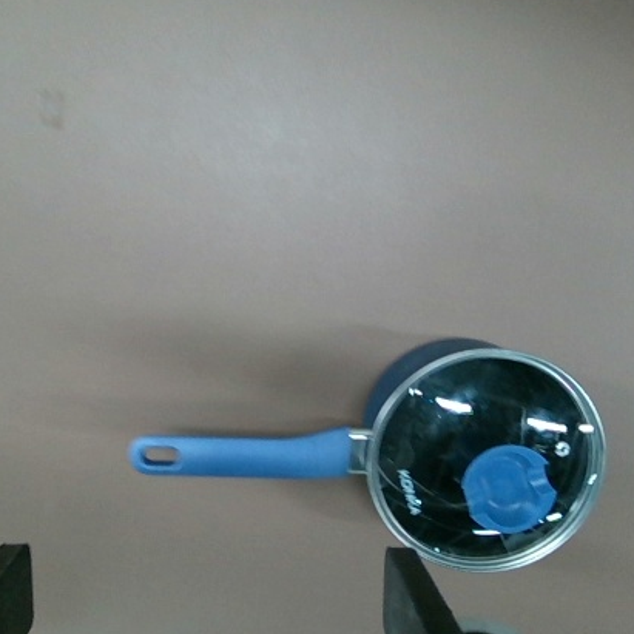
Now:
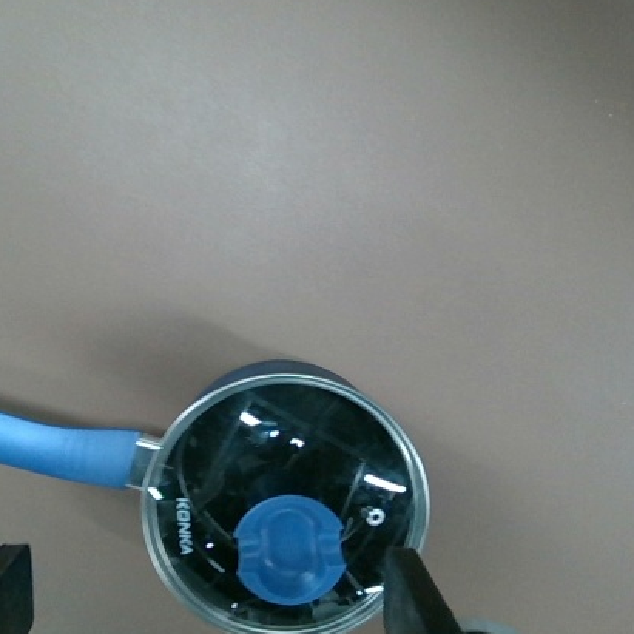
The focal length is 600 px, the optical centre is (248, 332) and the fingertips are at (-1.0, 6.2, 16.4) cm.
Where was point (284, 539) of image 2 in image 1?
[501, 482]
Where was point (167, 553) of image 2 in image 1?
[397, 518]
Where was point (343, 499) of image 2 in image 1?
[532, 440]
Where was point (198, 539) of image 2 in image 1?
[420, 500]
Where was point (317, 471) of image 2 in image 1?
[506, 424]
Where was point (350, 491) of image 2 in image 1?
[537, 433]
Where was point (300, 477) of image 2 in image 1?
[493, 432]
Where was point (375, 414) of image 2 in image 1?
[543, 368]
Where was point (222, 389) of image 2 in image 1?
[412, 378]
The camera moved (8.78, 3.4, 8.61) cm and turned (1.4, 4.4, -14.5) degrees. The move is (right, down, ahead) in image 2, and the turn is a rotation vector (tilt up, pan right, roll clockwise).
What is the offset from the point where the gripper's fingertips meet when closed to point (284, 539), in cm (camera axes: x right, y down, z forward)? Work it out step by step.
In image 1: (501, 482)
Lens distortion: small
Without the rotation = (501, 482) rotated by (-1.4, -4.4, 14.5) degrees = (404, 545)
Shift in x = 404 − 284 = 120 px
Pixels from centre = 404 − 248 = 156 px
Depth = (focal length × move right − pixels from centre × move ahead) ÷ shift = (600 × 8.78 − 156 × 8.61) ÷ 120 = (5268 − 1343.16) ÷ 120 = 3924.84 ÷ 120 = 32.7 cm
Right of the camera = (x − centre x) × depth ÷ focal length = (284 − 248) × 32.7 ÷ 600 = 2.0 cm
Down from the camera = (y − centre y) × depth ÷ focal length = (539 − 332) × 32.7 ÷ 600 = 11.3 cm
From the fingertips = (right, down, depth) − fingertips = (2.0, 11.3, 32.7) − (-1.0, 6.2, 16.4) = (3.0, 5.1, 16.3) cm
If I closed now, would that point be between the fingertips? no
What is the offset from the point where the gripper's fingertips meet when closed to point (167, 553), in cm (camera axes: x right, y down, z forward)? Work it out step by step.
In image 1: (397, 518)
Lens distortion: small
Without the rotation = (397, 518) rotated by (-1.4, -4.4, 14.5) degrees = (298, 557)
Shift in x = 298 − 167 = 131 px
Pixels from centre = 298 − 248 = 50 px
Depth = (focal length × move right − pixels from centre × move ahead) ÷ shift = (600 × 8.78 − 50 × 8.61) ÷ 131 = (5268 − 430.5) ÷ 131 = 4837.5 ÷ 131 = 36.9 cm
Right of the camera = (x − centre x) × depth ÷ focal length = (167 − 248) × 36.9 ÷ 600 = -5.0 cm
Down from the camera = (y − centre y) × depth ÷ focal length = (553 − 332) × 36.9 ÷ 600 = 13.6 cm
From the fingertips = (right, down, depth) − fingertips = (-5.0, 13.6, 36.9) − (-1.0, 6.2, 16.4) = (-4.0, 7.4, 20.5) cm
If I closed now, would that point be between the fingertips? no
